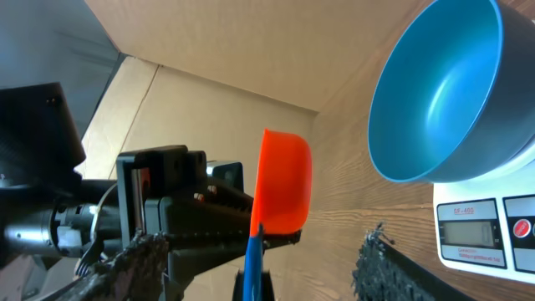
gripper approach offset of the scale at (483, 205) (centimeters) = 12.9
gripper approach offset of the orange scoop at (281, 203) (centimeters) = 3.0
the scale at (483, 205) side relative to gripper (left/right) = right
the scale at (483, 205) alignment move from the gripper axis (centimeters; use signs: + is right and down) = [19.5, 7.5]
